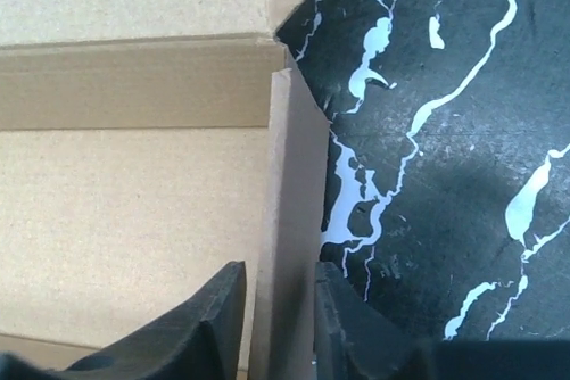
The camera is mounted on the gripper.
How far left/right must the TCP travel to sit in line with the box near (75, 126), in millimetres? Return JSON. Use signs: + is left.
Answer:
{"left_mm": 86}
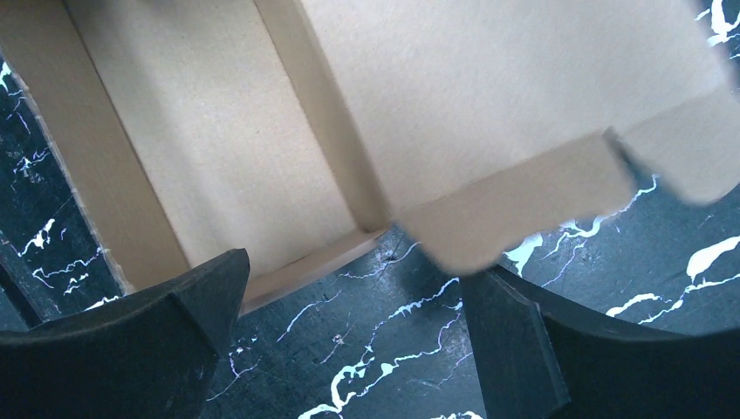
How far left/right must the TCP travel to sit in line with the box near (273, 126), in millimetres? Return JSON. Use signs: + is left.
Answer:
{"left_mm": 43}
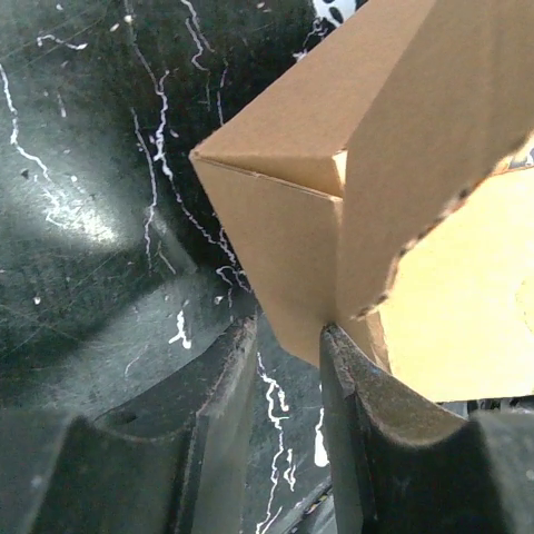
How far left/right must the TCP travel to sit in line with the paper box near (373, 134), in millimetres? Return JSON. Count left as positive.
Answer:
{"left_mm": -19}
